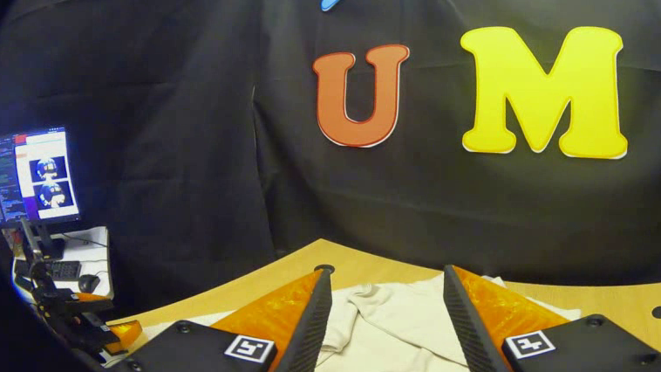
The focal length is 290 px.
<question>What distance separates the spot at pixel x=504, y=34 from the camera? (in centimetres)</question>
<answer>42.6 cm</answer>
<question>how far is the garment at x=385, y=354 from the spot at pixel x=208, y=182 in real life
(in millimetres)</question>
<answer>801 mm</answer>
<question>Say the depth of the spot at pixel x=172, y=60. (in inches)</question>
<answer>31.0 in</answer>
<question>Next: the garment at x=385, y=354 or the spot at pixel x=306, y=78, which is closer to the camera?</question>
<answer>the garment at x=385, y=354</answer>
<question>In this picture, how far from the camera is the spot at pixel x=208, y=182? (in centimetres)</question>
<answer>92.2 cm</answer>
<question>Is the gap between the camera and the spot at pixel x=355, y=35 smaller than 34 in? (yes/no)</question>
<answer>yes</answer>
